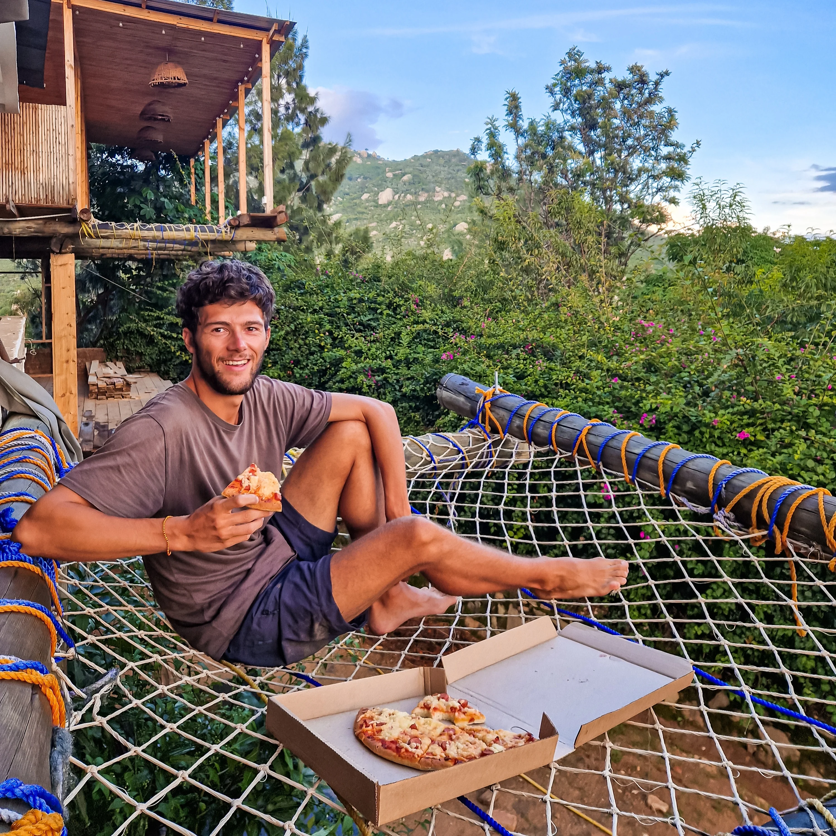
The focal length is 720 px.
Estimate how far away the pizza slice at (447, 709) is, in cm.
176.2
